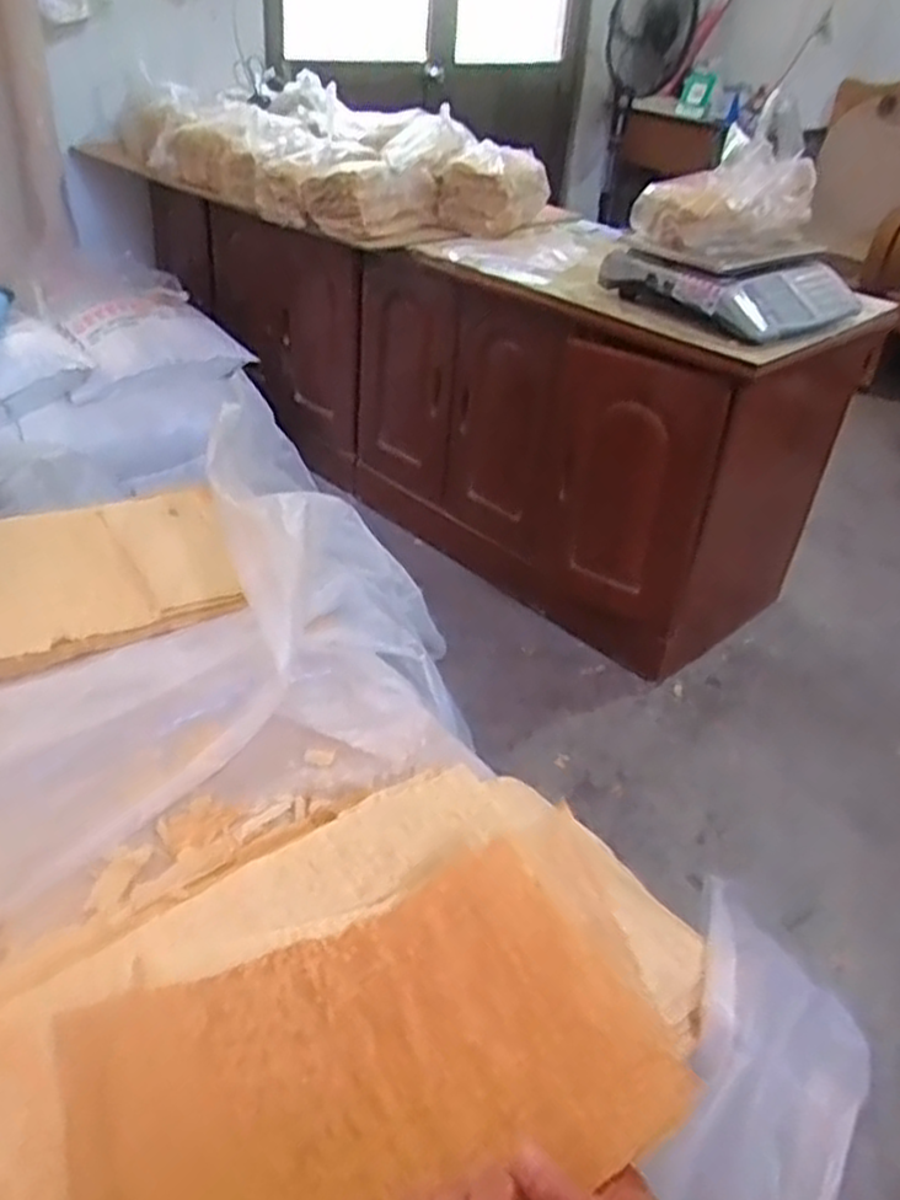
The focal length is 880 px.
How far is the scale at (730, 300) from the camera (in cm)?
158.4
